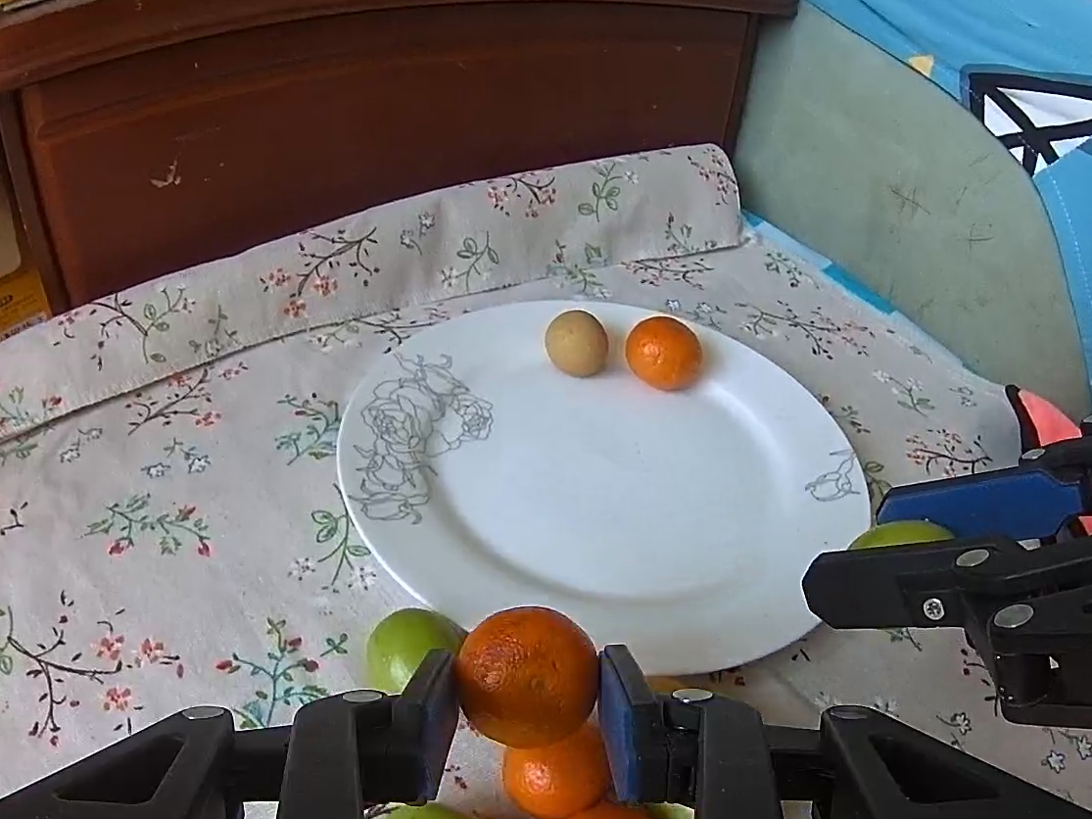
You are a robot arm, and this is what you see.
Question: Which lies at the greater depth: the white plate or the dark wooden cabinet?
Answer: The dark wooden cabinet

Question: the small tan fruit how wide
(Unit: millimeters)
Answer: 27mm

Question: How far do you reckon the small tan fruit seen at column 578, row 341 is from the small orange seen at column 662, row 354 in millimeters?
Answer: 36mm

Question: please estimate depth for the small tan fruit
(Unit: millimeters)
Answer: 304mm

